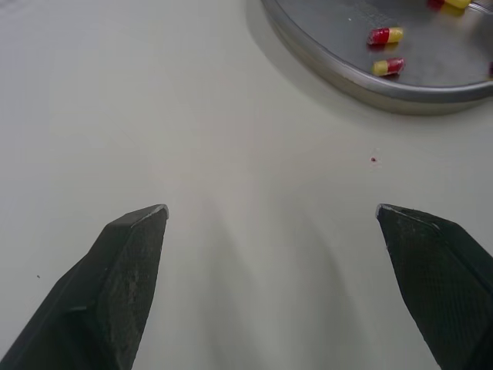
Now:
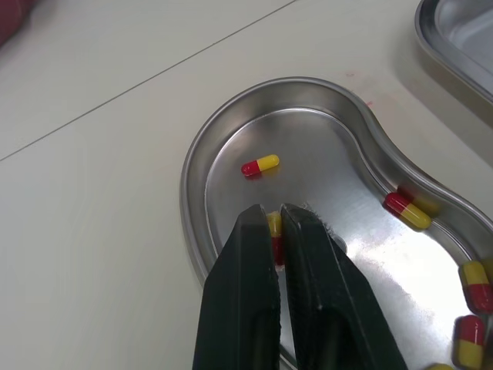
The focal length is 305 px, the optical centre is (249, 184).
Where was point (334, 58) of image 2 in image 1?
out of view
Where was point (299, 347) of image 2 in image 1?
on the gripper
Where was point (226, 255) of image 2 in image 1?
on the gripper
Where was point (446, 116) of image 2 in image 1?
out of view
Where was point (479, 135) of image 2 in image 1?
out of view
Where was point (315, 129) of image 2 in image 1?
out of view
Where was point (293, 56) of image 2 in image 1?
out of view
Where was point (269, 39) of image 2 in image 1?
out of view
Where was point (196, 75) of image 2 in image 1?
out of view
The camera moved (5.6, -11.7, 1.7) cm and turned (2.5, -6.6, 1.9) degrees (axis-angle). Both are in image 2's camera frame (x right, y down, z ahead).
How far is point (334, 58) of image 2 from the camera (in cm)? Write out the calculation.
Match in image 1: out of view, so can't triangulate
Estimated depth ≈ 20.9 cm
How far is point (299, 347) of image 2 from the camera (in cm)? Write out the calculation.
Match in image 1: it moves with the camera, so can't triangulate
Estimated depth ≈ 7.1 cm
